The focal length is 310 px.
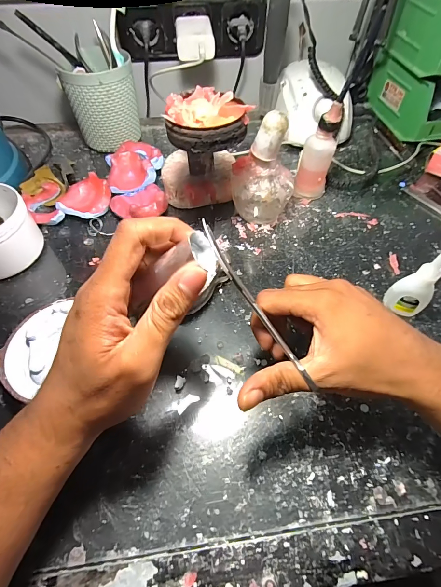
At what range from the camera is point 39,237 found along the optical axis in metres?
0.363

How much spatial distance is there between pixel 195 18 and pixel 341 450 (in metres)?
0.584

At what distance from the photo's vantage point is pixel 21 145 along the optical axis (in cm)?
49.4

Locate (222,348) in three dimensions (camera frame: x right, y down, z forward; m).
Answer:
(0.002, 0.053, 0.299)

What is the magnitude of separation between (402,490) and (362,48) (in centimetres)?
58.7

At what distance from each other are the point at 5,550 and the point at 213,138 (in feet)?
1.003

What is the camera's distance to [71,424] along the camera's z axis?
178 millimetres

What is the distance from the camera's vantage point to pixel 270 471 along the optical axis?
0.239 meters

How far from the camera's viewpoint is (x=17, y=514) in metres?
0.169

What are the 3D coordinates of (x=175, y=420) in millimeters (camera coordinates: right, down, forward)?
(-37, 105, 259)

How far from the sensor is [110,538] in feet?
0.709

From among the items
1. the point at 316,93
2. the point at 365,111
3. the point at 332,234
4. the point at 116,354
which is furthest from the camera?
the point at 365,111

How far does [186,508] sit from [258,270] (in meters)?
0.232

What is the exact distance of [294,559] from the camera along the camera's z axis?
0.211 m

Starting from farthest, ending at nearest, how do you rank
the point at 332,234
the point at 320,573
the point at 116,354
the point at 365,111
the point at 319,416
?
the point at 365,111, the point at 332,234, the point at 319,416, the point at 320,573, the point at 116,354

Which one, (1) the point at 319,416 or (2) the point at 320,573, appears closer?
(2) the point at 320,573

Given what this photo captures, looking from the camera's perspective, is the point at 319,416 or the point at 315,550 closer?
the point at 315,550

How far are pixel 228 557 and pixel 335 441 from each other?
0.368ft

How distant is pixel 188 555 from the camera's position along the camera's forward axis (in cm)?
21.2

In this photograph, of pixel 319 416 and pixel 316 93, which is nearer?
pixel 319 416

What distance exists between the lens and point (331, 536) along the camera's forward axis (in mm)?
218

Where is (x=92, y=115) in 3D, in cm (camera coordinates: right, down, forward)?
(-17.6, -24.6, 43.1)

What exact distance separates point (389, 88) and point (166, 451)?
2.070 ft
